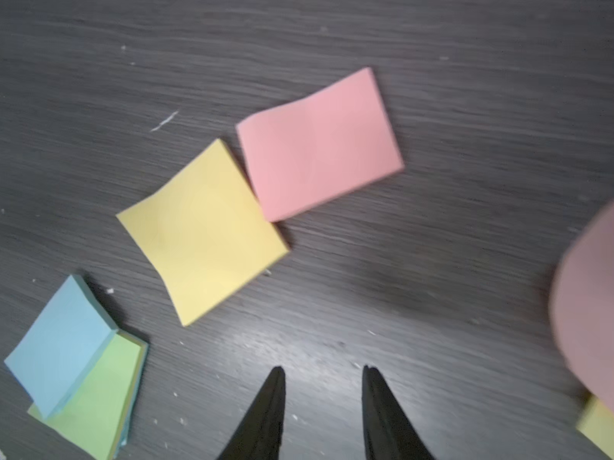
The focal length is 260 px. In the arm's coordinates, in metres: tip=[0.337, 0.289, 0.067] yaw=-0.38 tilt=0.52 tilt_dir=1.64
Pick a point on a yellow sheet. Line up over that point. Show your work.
Yellow sheet: pixel (205, 237)
Going straight down, the gripper lands at: (351, 330)
Gap right in the picture ≈ -0.083 m
Gap up in the picture ≈ 0.049 m
Picture right, in the arm's axes = (cos(yaw), sin(yaw)) = (cos(-0.38), sin(-0.38)) = (0.929, -0.371)
Picture up, in the arm's axes = (-sin(yaw), cos(yaw)) = (0.371, 0.929)
Move = gap right × picture right + gap up × picture up = -0.083 × (0.929, -0.371) + 0.049 × (0.371, 0.929) = (-0.059, 0.076) m
Target = tip + move = (0.337, 0.289) + (-0.059, 0.076) = (0.278, 0.365) m
Length of the move = √((-0.059)² + 0.076²) = 0.096 m
Lined up already (within 0.02 m)? 0.096 ≥ 0.02, so no
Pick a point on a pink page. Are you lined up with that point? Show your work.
Pink page: pixel (320, 147)
Going straight down, the gripper lands at: (351, 330)
Gap right in the picture ≈ -0.014 m
Gap up in the picture ≈ 0.091 m
Picture right, in the arm's axes = (cos(yaw), sin(yaw)) = (cos(-0.38), sin(-0.38)) = (0.929, -0.371)
Picture up, in the arm's axes = (-sin(yaw), cos(yaw)) = (0.371, 0.929)
Move = gap right × picture right + gap up × picture up = -0.014 × (0.929, -0.371) + 0.091 × (0.371, 0.929) = (0.021, 0.090) m
Target = tip + move = (0.337, 0.289) + (0.021, 0.090) = (0.358, 0.379) m
Length of the move = √(0.021² + 0.090²) = 0.092 m
Lined up (within 0.02 m)? 0.092 ≥ 0.02, so no
